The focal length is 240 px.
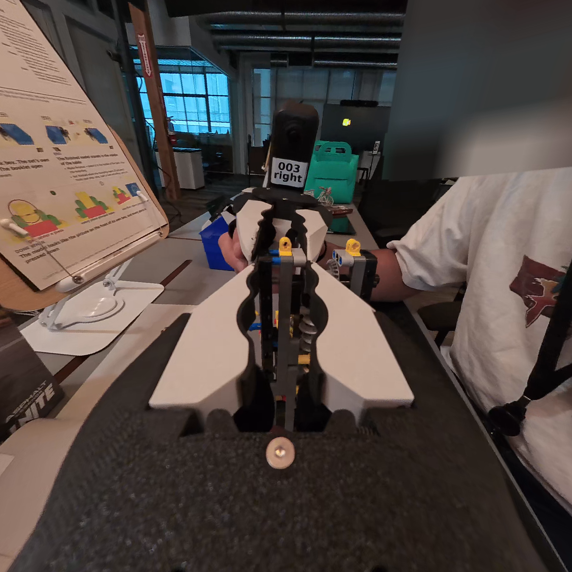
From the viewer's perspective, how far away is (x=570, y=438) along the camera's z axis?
0.210 meters

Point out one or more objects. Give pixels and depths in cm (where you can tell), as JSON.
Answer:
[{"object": "lego assembly", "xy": [286, 309], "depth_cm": 15.4}, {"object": "wooden stand", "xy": [156, 225], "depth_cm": 50.0}, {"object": "blue bin", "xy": [213, 247]}]

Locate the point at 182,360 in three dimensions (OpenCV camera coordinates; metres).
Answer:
(-0.032, 0.023, 0.074)

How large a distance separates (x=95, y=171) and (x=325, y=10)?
5737 mm

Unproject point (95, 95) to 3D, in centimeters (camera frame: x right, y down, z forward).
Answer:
(-322.6, -323.2, 406.4)

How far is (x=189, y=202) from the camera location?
427.7 centimetres

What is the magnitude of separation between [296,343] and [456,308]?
0.556 meters

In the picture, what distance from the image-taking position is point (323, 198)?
52.87 inches

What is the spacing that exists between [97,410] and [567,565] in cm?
46.8

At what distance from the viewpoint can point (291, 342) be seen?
0.531 feet

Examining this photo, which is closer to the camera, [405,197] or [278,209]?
[278,209]

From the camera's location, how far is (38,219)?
1.023 feet

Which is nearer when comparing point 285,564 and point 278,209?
point 285,564

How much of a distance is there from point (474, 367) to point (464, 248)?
0.169 m

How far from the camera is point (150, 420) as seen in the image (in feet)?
0.193

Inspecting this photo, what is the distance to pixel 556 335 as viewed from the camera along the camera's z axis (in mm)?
215

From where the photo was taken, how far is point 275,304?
446 mm

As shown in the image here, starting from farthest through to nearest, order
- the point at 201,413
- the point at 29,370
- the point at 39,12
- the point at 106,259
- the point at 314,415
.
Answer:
1. the point at 39,12
2. the point at 106,259
3. the point at 29,370
4. the point at 314,415
5. the point at 201,413
